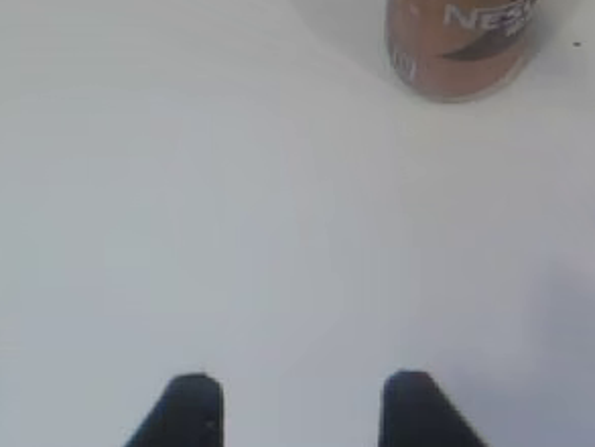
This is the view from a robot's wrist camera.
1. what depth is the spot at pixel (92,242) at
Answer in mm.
Approximately 393 mm.
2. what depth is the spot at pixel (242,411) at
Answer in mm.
Approximately 363 mm.
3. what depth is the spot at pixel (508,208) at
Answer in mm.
Approximately 393 mm.
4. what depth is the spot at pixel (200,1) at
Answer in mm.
Approximately 440 mm.
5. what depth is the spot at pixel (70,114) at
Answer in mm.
Approximately 417 mm.
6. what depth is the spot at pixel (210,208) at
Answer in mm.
Approximately 397 mm.
